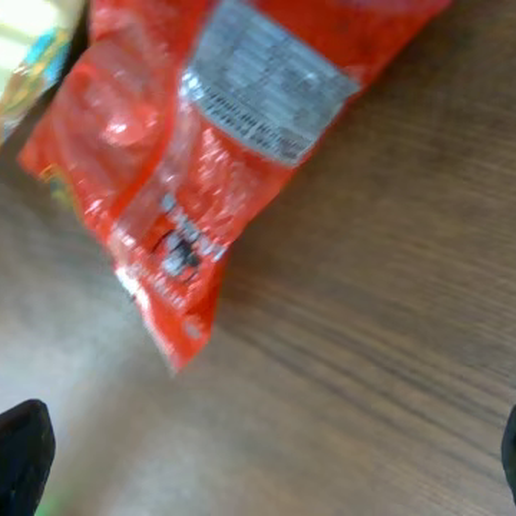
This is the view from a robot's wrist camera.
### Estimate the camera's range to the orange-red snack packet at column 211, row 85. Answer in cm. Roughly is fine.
13 cm.

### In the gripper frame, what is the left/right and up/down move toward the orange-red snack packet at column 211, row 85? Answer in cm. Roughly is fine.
2 cm left, 6 cm up.

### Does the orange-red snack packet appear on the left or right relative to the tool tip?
Left.

